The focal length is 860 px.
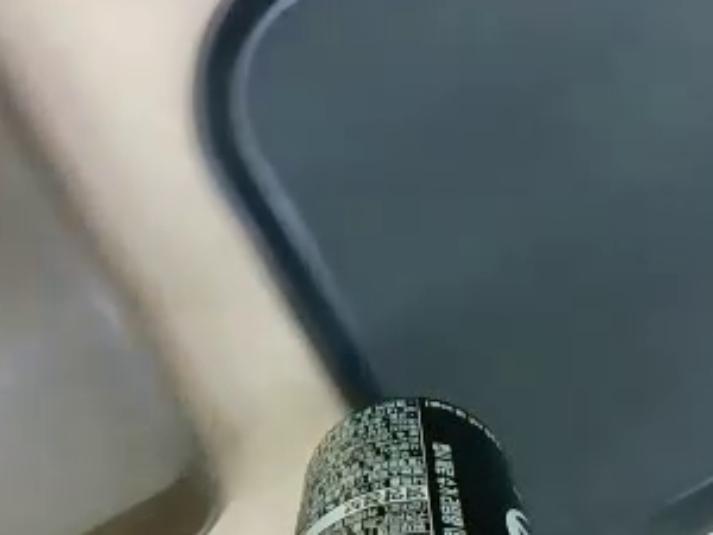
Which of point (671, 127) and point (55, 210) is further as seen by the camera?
point (55, 210)

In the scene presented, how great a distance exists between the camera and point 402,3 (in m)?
0.29

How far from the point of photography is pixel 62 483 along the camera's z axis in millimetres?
342

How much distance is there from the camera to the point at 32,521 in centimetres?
34.7

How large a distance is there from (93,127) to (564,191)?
0.17m

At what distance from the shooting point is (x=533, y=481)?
0.32m

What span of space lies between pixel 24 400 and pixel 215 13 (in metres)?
0.17

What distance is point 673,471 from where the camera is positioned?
0.31 meters

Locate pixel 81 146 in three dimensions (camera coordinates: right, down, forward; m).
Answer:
(-0.104, -0.048, 0.316)

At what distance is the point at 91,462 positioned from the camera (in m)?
0.34

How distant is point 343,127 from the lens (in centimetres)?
30.4

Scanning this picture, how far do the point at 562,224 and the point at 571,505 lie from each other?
0.359 ft

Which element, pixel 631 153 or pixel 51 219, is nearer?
pixel 631 153

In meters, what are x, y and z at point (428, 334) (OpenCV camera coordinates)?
(0.027, 0.024, 0.314)

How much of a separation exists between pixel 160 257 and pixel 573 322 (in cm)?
15.6

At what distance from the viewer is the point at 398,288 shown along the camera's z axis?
12.29 inches

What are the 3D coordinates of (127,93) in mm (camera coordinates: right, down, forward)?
(-85, -66, 311)

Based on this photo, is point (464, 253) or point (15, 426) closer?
point (464, 253)

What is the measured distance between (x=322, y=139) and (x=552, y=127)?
81 millimetres

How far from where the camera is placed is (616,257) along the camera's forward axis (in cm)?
30.1

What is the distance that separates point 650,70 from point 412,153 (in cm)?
9.0
